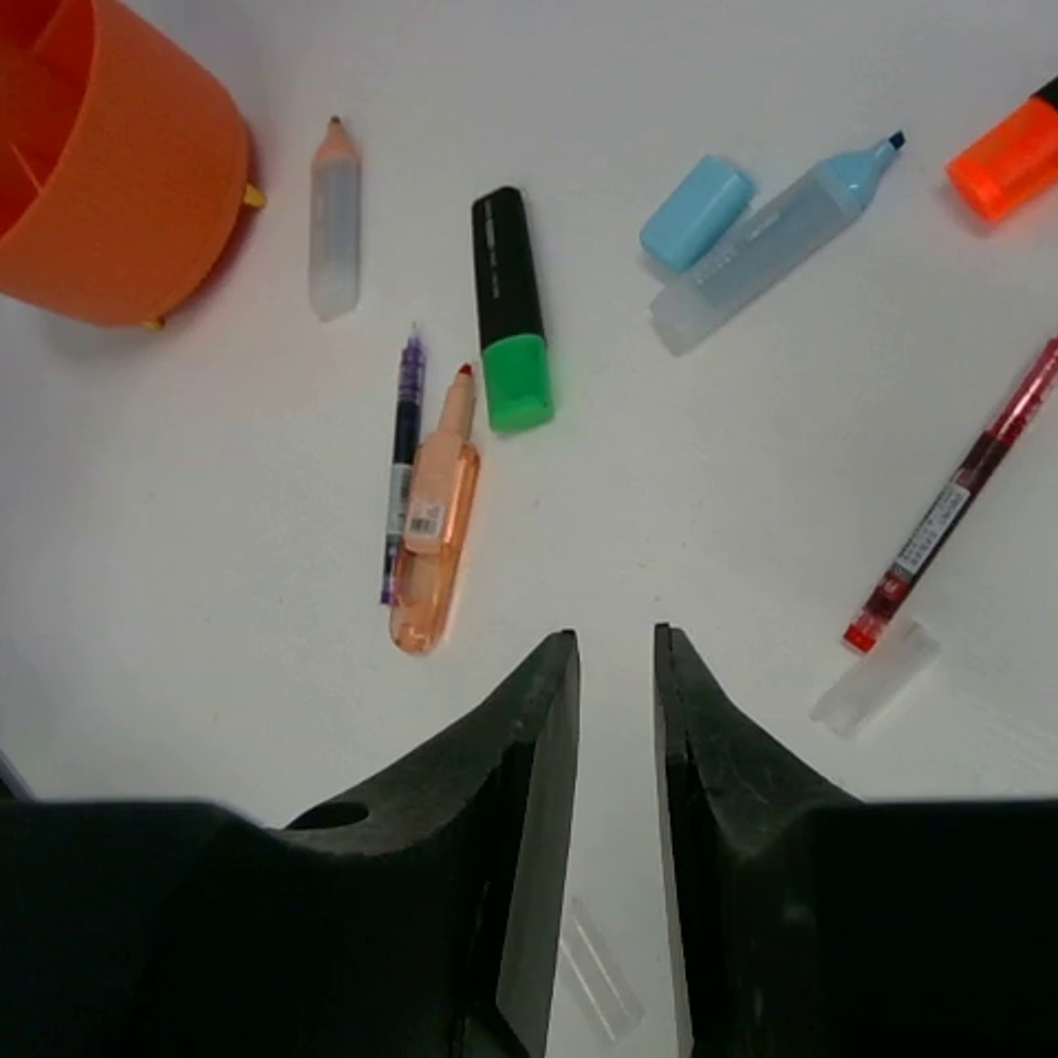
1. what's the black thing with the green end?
a highlighter marker
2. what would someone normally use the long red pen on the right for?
writing or drawing
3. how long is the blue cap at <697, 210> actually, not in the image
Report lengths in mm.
It comes to about 44 millimetres.
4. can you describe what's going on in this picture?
several pens and markers are scattered over a white surface, some of them with their caps off. a round orange holder with dividers inside sits in the top left corner. the dark jaws of a gripper reach in from the bottom.
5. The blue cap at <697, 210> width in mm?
roughly 23 millimetres
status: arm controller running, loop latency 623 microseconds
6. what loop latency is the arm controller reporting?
the loop latency is 623 microseconds.
